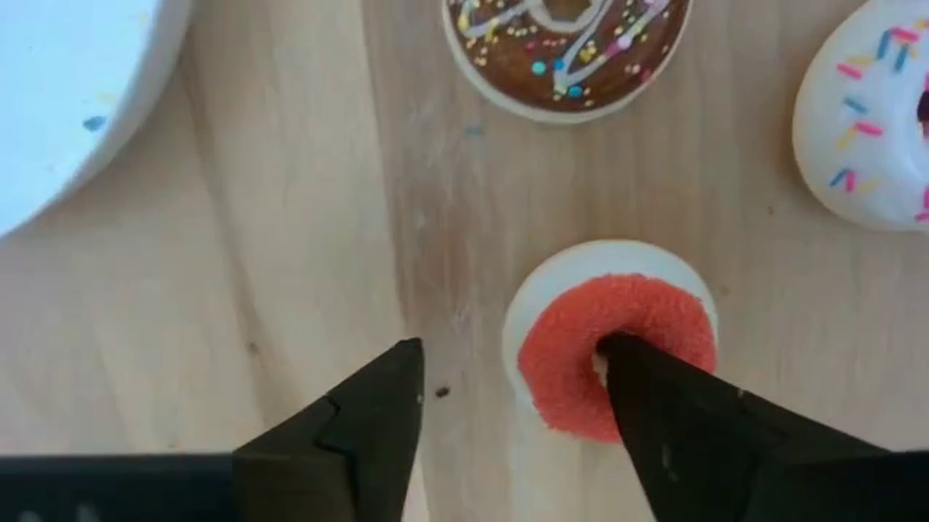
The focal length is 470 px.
Find x, y, z, in centimetres, such that the tiny brown donut is at the fingertip point plus (x, y, z) along the camera axes x right, y down, z forward.
Answer:
(0.7, -5.7, -2.0)
